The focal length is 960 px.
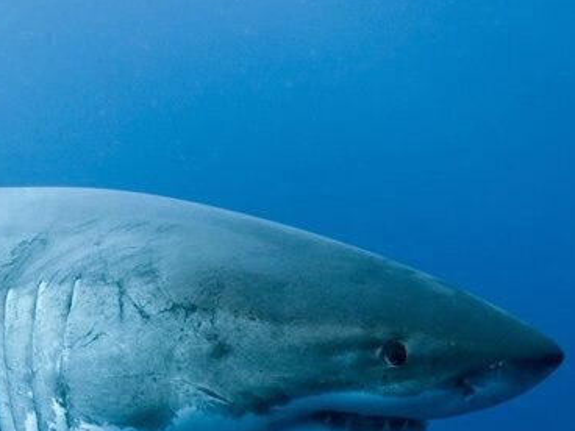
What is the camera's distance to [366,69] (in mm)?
48438

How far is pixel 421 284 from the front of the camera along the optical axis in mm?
2177

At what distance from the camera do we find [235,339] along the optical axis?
2122mm

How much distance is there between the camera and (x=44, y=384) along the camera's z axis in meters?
2.41

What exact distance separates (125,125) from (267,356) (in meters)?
47.4

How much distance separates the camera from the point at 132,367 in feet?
7.40

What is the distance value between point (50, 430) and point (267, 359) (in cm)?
69

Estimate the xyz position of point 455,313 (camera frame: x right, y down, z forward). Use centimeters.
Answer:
(36, 22, 206)

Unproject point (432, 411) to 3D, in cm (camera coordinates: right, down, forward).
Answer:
(31, 43, 204)

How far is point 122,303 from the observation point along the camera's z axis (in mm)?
2344

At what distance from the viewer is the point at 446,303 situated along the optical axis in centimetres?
210

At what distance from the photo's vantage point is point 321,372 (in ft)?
6.68

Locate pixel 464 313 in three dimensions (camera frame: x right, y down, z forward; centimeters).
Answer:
(38, 22, 207)

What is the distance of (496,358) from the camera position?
1941 millimetres
